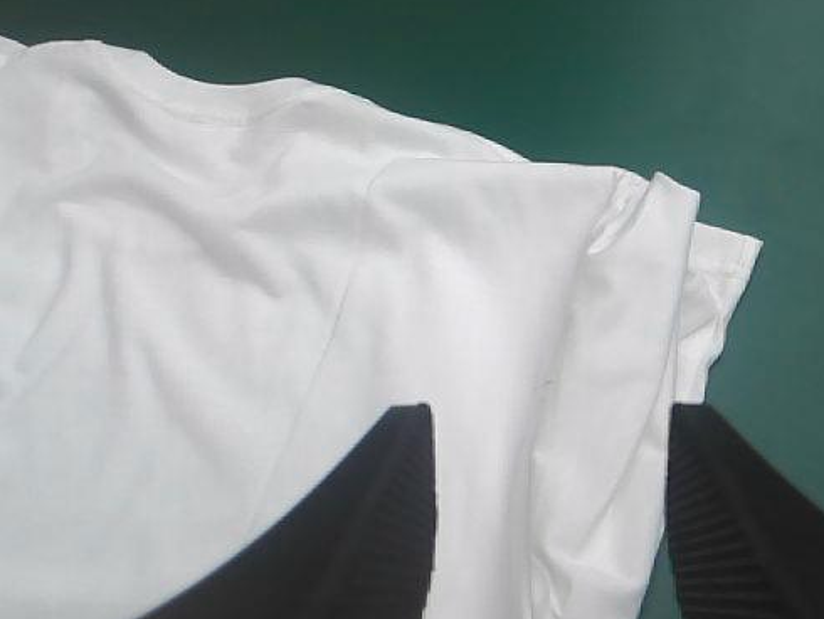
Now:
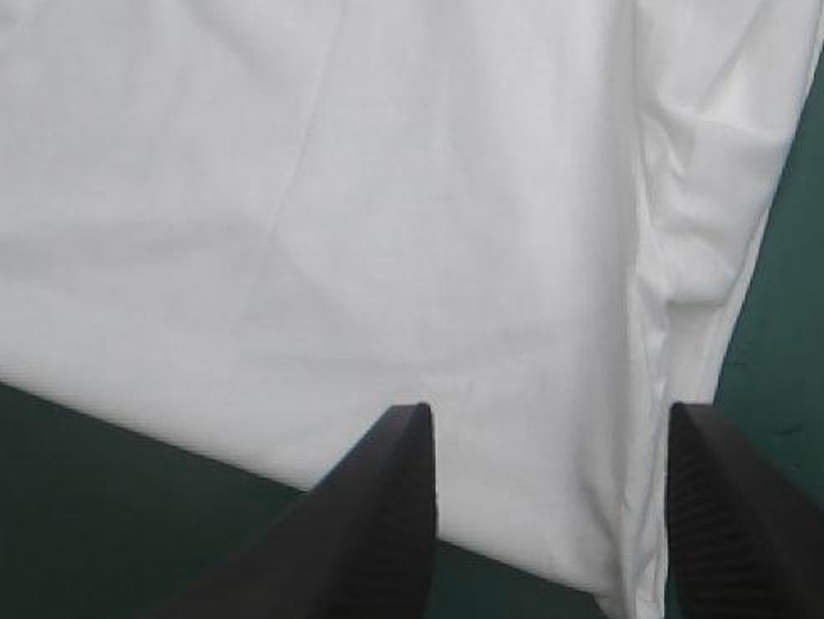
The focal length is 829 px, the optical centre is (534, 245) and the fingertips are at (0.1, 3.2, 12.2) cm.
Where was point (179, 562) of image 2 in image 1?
out of view
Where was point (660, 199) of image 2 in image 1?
out of view
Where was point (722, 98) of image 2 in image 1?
[594, 545]
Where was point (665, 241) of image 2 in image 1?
out of view
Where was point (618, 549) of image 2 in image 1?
out of view
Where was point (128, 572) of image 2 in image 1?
out of view
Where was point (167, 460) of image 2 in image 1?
out of view
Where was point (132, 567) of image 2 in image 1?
out of view
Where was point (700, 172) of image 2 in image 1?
[574, 612]
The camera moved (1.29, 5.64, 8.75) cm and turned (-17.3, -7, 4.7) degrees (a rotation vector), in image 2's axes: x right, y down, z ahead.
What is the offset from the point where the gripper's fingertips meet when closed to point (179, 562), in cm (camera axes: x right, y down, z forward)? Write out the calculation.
Match in image 1: out of view, so can't triangulate
Depth by eye ~ 27.7 cm
Right of the camera ~ -11.7 cm
Down from the camera ~ 10.5 cm
From the fingertips = (right, down, depth) - fingertips = (-11.7, 10.5, 27.7) - (0.1, 3.2, 12.2) = (-11.8, 7.3, 15.5) cm
Would the fingertips close on that exact spot? no
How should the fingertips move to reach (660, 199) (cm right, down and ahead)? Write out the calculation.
Match in image 1: out of view, so can't triangulate
Depth by eye ~ 23.7 cm
Right of the camera = (x - centre x) * depth / focal length = (660 - 534) * 23.7 / 829 = 3.6 cm
Down from the camera = (y - centre y) * depth / focal length = (199 - 245) * 23.7 / 829 = -1.3 cm
From the fingertips = (right, down, depth) - fingertips = (3.6, -1.3, 23.7) - (0.1, 3.2, 12.2) = (3.5, -4.5, 11.5) cm
Would the fingertips close on that exact spot? no
